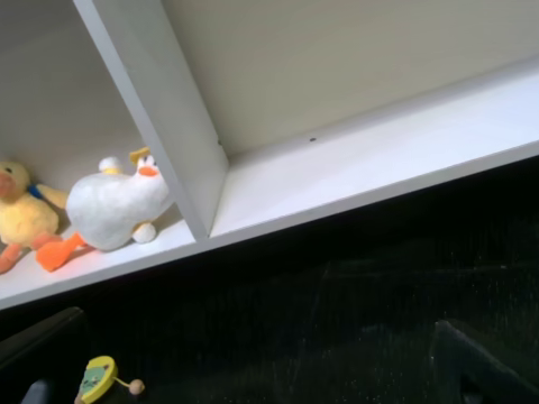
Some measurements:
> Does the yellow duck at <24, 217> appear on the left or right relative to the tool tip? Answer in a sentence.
Relative to my fingers, the yellow duck at <24, 217> is on my left.
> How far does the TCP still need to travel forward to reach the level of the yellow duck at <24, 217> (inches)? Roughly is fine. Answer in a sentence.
Measured along the approach axis, the fingertips are short of the yellow duck at <24, 217> by 11 inches.
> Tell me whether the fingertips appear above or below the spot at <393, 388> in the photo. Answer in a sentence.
The fingertips appear above the spot at <393, 388> in the photo.
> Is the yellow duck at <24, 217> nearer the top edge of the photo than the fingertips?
Yes.
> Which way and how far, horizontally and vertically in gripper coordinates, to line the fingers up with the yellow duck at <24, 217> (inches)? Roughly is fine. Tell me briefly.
Go 11 inches left and 5 inches down.
